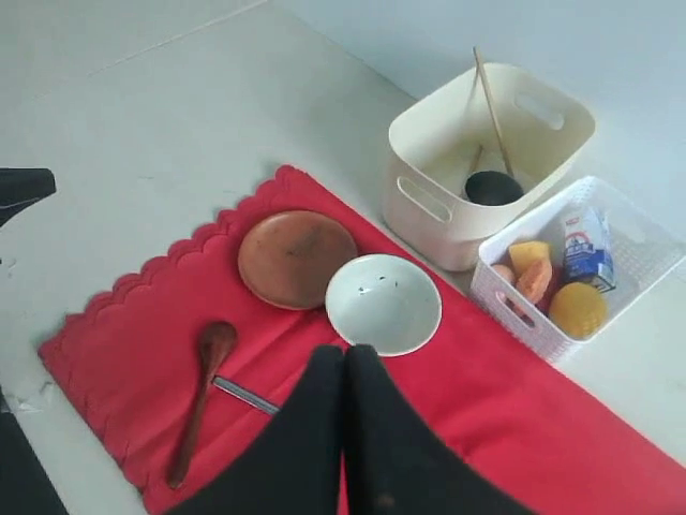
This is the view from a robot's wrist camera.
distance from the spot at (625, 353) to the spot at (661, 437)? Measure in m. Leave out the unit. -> 0.096
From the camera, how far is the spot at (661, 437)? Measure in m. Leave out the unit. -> 0.562
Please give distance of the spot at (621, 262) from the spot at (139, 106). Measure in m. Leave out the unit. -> 0.742
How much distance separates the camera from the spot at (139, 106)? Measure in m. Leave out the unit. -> 0.853
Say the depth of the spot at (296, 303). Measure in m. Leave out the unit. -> 0.626
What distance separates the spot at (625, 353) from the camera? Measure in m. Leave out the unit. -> 0.620
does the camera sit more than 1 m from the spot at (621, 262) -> no
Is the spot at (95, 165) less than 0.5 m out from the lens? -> no
